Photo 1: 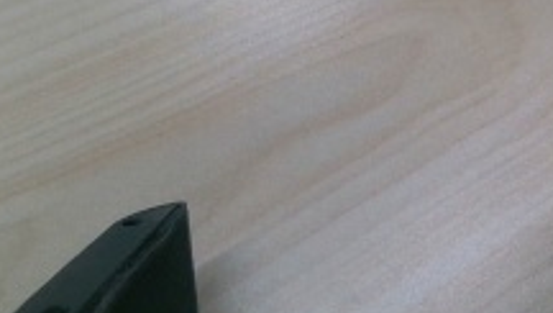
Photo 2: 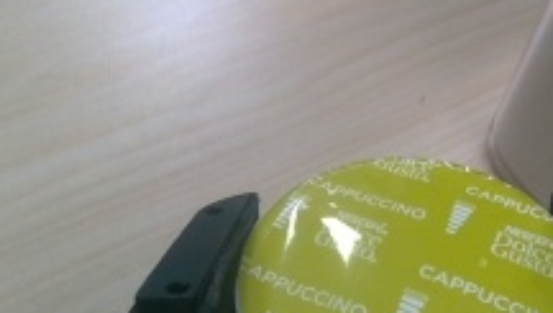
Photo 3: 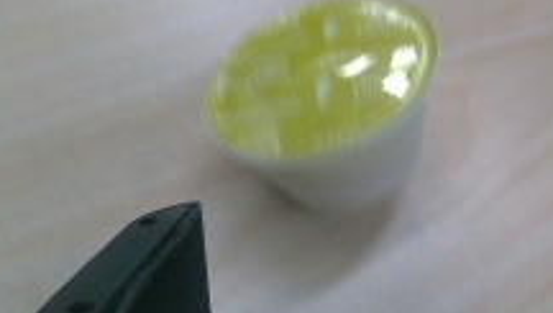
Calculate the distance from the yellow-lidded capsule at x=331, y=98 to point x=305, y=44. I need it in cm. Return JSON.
{"result_cm": 1.9}
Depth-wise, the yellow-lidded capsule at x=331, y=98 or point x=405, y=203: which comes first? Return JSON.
{"result": "yellow-lidded capsule at x=331, y=98"}
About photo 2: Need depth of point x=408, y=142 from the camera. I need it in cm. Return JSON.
{"result_cm": 24.3}
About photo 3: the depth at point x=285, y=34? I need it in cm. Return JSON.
{"result_cm": 13.4}
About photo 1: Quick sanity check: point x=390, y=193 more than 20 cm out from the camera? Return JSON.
{"result": false}
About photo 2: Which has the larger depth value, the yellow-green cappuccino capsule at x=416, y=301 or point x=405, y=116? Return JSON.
{"result": "point x=405, y=116"}
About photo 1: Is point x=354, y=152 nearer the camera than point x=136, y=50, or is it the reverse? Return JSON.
{"result": "point x=354, y=152"}
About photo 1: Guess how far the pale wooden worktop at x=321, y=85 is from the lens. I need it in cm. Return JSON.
{"result_cm": 13.5}
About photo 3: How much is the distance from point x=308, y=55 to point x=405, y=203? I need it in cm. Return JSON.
{"result_cm": 4.9}
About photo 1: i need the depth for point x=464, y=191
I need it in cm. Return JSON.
{"result_cm": 11.5}
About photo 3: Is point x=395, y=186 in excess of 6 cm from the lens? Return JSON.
{"result": true}
